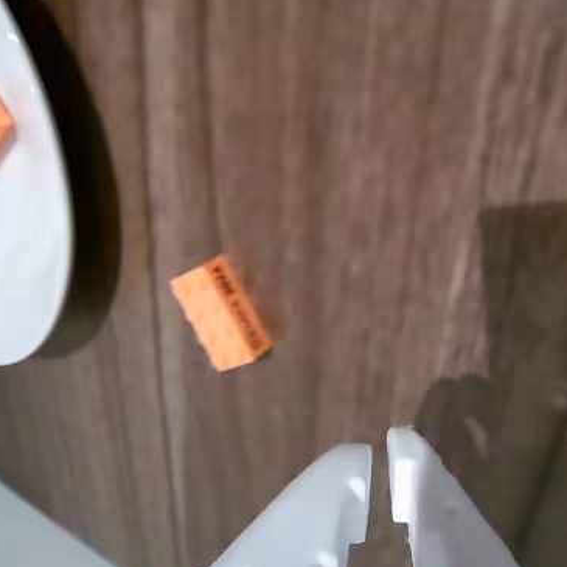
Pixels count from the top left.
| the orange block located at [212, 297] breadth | 20 mm. |
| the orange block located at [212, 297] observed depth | 173 mm. |
